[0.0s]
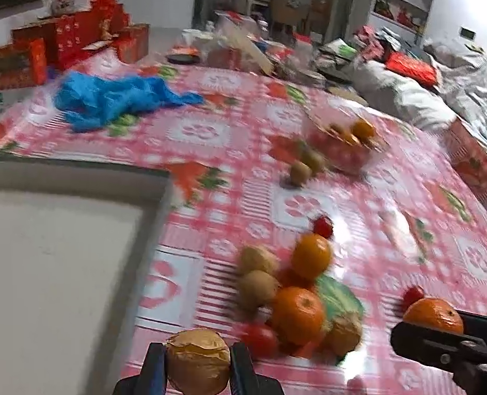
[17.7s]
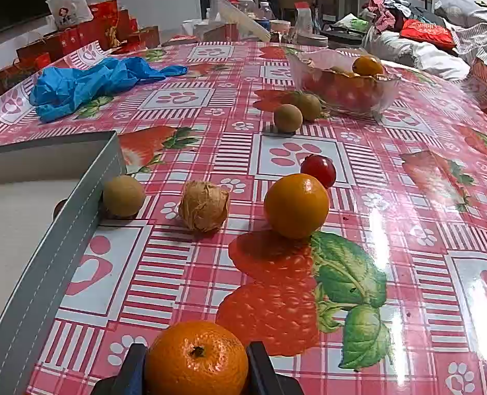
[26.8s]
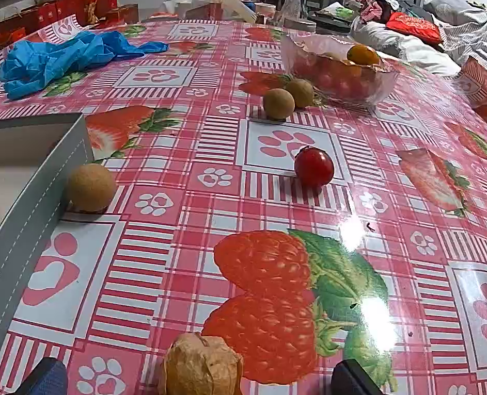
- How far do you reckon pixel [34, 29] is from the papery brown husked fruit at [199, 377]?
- about 208.2cm
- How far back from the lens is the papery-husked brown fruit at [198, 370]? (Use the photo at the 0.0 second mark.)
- about 9.9cm
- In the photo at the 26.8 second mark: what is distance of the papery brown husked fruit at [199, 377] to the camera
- about 8.1cm
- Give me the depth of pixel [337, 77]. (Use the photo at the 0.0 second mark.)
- about 83.2cm
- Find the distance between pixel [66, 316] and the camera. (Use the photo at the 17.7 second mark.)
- about 13.1cm
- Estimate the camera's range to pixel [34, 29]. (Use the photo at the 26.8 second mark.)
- about 140.6cm
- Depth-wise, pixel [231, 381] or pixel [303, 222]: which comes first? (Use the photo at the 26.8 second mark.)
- pixel [231, 381]
